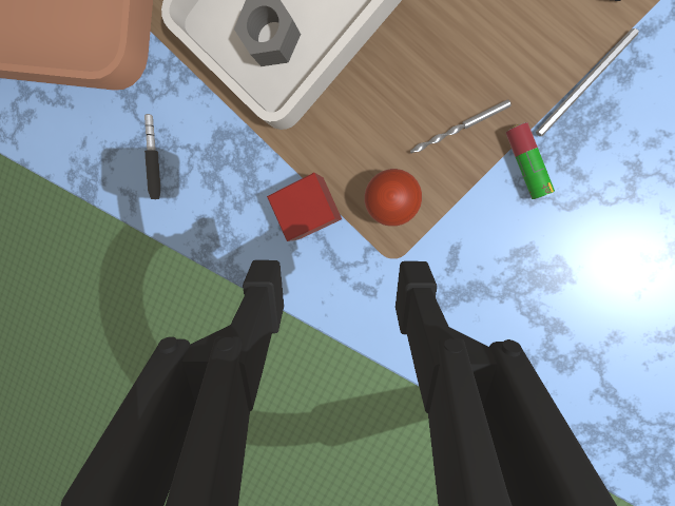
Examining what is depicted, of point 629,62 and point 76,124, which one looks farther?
point 76,124

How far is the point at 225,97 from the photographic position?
282 millimetres

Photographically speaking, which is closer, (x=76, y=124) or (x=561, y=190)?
(x=561, y=190)

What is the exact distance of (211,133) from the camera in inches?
11.32

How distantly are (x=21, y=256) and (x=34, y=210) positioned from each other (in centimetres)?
17.4

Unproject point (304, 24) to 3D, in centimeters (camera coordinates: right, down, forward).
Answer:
(-2.5, -17.2, 26.2)

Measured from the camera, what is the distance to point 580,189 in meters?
0.240

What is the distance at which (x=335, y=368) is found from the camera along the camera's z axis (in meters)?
1.030

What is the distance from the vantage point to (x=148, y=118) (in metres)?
0.289

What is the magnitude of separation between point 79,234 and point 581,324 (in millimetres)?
1381

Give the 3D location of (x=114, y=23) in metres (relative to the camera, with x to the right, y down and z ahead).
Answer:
(-0.187, -0.192, 0.292)

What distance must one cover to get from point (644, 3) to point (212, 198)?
330mm

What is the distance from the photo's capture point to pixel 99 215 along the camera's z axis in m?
1.139

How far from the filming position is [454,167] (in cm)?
25.4

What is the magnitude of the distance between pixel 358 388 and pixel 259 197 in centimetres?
86.9

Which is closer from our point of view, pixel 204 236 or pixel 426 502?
pixel 204 236

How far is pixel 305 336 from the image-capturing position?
104.0cm

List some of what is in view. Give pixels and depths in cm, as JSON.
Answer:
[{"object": "ball", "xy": [392, 197], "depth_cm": 22.4}, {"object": "nut", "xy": [255, 23], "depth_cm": 25.9}, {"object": "block", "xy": [304, 207], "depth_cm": 24.5}, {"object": "plug", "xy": [152, 160], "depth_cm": 29.0}, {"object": "battery", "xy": [529, 160], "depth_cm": 23.1}]
